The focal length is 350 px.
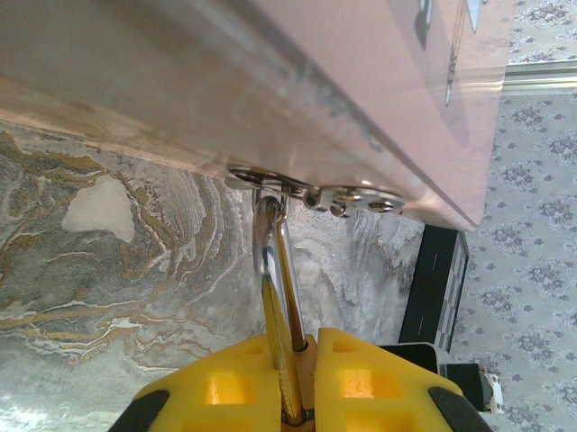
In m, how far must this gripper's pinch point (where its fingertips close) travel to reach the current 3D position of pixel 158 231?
0.059

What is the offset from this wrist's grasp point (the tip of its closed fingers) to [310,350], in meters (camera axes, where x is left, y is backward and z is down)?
(-0.003, 0.014, -0.004)

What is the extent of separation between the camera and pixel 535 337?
536 mm

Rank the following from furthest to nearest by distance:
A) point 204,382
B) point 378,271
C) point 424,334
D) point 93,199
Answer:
point 424,334, point 378,271, point 93,199, point 204,382

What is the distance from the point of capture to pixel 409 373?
6.7 cm

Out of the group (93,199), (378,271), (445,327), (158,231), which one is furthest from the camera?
(445,327)

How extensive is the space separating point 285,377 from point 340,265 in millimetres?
195

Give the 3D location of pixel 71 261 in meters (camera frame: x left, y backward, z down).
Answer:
(0.058, -0.095, 0.012)

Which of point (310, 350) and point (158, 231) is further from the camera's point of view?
point (158, 231)

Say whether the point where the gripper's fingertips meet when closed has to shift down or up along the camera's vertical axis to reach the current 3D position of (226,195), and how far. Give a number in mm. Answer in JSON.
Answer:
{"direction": "up", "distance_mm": 43}

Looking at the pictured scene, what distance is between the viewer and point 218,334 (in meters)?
0.154

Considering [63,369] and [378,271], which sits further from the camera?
[378,271]

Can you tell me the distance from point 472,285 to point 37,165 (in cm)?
64.6

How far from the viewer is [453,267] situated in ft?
1.501

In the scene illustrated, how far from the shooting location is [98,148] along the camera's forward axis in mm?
96

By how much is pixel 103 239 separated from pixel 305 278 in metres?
0.133

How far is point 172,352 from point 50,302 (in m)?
0.052

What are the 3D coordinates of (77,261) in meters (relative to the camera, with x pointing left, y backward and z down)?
(0.057, -0.096, 0.012)

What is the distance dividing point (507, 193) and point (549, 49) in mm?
239

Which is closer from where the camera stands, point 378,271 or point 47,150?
point 47,150

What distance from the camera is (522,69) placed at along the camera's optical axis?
62.8cm

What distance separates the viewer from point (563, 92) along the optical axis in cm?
61.6

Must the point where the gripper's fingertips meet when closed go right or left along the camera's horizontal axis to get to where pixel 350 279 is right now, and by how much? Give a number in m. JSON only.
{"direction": "right", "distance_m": 0.048}

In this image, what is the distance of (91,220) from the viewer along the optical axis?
0.321 feet

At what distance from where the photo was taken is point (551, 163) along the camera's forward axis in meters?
0.596

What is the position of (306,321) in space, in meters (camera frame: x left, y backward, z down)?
(-0.012, -0.224, 0.067)
